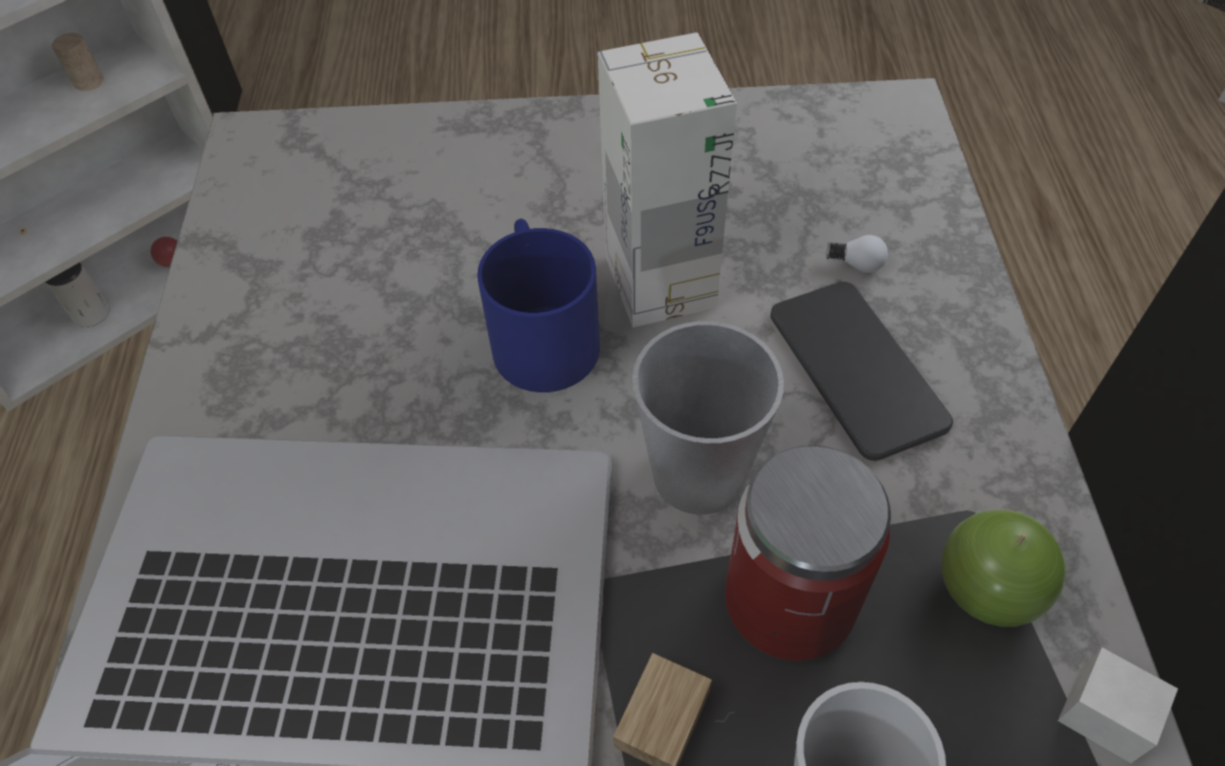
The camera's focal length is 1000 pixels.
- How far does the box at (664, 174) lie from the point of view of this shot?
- 63.5 centimetres
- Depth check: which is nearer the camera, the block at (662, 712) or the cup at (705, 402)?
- the block
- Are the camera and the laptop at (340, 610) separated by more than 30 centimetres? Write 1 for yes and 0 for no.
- 1
